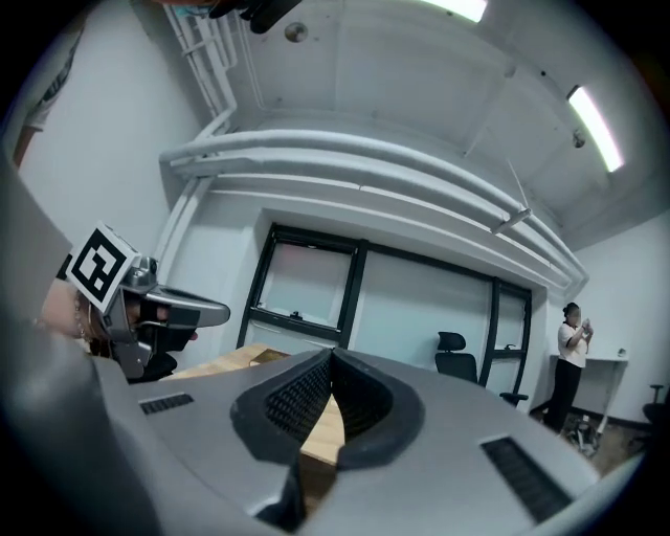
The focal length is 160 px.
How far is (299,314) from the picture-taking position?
135.7 cm

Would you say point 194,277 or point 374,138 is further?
point 374,138

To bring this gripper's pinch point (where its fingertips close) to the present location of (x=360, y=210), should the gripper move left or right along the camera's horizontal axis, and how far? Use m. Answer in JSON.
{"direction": "right", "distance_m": 0.208}

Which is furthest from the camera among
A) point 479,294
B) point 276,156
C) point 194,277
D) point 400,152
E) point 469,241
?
point 479,294

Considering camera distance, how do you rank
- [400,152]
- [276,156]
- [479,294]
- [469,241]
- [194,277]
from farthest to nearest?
1. [479,294]
2. [469,241]
3. [194,277]
4. [276,156]
5. [400,152]

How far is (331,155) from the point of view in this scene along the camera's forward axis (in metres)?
0.946

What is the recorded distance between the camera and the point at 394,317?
135.4 cm

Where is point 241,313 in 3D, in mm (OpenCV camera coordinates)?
(-799, 366, 1201)

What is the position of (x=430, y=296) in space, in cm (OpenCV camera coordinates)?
(92.2, 25.7, 139.0)

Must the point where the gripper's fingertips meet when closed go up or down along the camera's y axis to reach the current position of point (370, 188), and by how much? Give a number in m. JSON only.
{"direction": "up", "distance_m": 0.666}

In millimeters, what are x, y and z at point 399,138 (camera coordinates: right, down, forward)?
(664, -1375, 1303)

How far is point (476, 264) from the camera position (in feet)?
4.119

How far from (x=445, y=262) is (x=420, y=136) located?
1.433 m

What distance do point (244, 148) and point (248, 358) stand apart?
4.186 feet

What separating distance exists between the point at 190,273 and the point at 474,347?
9.357ft

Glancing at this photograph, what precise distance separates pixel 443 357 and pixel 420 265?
86.1 cm

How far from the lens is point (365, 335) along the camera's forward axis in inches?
52.09

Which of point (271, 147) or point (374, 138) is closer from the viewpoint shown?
point (271, 147)

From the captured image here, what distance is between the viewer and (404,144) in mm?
1283

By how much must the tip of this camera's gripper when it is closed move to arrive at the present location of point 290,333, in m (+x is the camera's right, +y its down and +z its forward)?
(-0.387, 0.499, 1.193)

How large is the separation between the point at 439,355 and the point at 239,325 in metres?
1.665

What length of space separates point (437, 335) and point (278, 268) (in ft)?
5.396

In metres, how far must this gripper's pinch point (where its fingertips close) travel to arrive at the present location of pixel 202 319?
0.152

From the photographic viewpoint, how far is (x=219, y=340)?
0.948 m

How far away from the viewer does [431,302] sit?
1.379 m

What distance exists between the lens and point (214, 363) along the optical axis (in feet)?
1.702

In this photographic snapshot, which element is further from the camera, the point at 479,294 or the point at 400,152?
the point at 479,294
